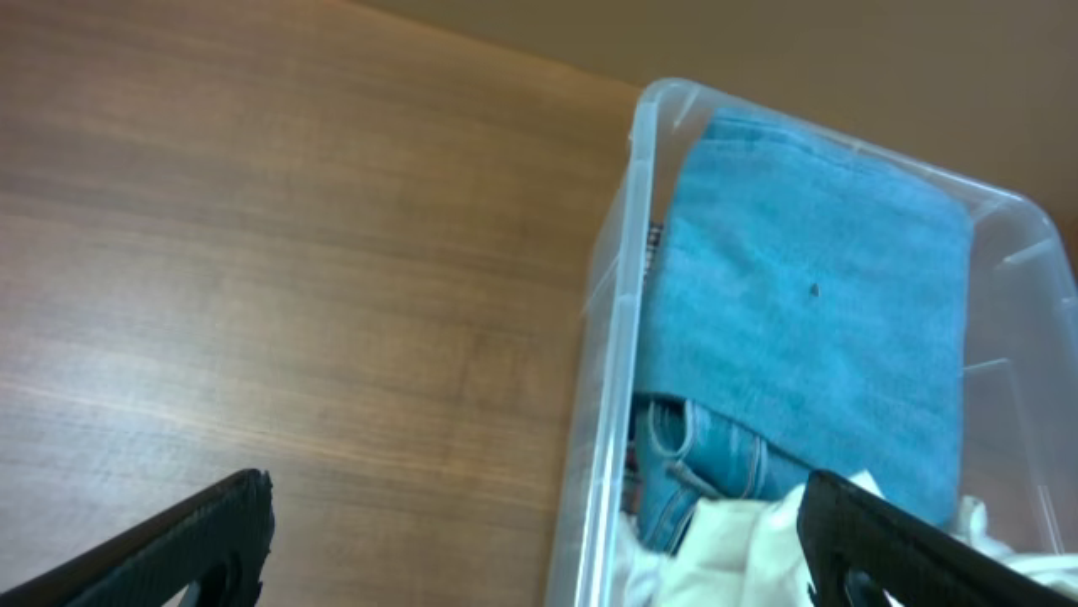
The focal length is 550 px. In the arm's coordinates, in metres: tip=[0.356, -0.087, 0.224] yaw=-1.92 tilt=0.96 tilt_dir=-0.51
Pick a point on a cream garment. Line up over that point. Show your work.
Cream garment: at (740, 540)
Where the gripper would land: (440, 561)
Gap right in the picture ≈ 0.116 m
Gap up in the picture ≈ 0.006 m
Picture right, in the arm's axes = (cos(yaw), sin(yaw)) = (cos(-1.92), sin(-1.92)) = (-0.342, -0.940)
Picture up, in the arm's axes = (-sin(yaw), cos(yaw)) = (0.940, -0.342)
Move = gap right × picture right + gap up × picture up = 0.116 × (-0.342, -0.940) + 0.006 × (0.940, -0.342) = (-0.034, -0.111) m
Target = tip + move = (0.356, -0.087) + (-0.034, -0.111) = (0.322, -0.198) m
Distance to move = √((-0.034)² + (-0.111)²) = 0.116 m
Lined up already (within 0.02 m)? 0.116 ≥ 0.02, so no
